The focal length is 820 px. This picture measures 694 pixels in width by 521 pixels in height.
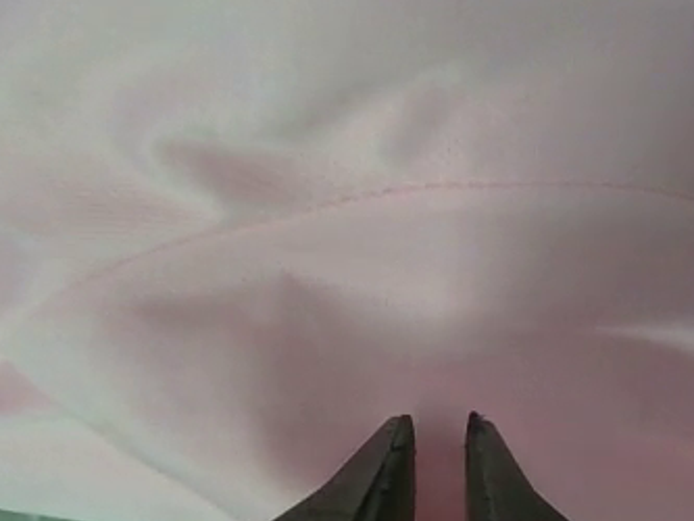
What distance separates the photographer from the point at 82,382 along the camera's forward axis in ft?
0.668

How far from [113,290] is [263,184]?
0.162 feet

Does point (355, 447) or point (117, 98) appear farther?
point (355, 447)

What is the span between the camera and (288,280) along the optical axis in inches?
6.66

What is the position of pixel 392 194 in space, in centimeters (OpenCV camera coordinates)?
(0.9, -1.2, 15.0)

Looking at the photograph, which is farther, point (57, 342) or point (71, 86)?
point (57, 342)

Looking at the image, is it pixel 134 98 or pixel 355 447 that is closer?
pixel 134 98

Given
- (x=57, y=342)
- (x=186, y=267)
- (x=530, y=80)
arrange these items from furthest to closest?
1. (x=57, y=342)
2. (x=186, y=267)
3. (x=530, y=80)

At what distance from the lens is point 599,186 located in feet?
0.446

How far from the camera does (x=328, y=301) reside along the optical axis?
0.169m

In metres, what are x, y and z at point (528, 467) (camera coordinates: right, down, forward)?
(0.040, 0.046, 0.176)

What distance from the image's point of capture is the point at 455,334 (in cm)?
16.4

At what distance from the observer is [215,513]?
0.768ft

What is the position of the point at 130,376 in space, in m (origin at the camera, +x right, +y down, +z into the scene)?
(-0.050, 0.027, 0.198)

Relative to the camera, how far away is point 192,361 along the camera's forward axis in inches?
7.49

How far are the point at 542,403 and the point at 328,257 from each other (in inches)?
2.12

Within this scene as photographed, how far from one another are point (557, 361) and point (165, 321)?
8.6 cm

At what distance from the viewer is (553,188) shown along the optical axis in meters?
0.139

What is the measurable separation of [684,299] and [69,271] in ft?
0.419

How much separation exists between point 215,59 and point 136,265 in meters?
0.054

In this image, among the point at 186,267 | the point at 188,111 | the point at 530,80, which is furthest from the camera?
the point at 186,267

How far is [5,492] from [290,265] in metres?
0.143

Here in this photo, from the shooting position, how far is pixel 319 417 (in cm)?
18.9
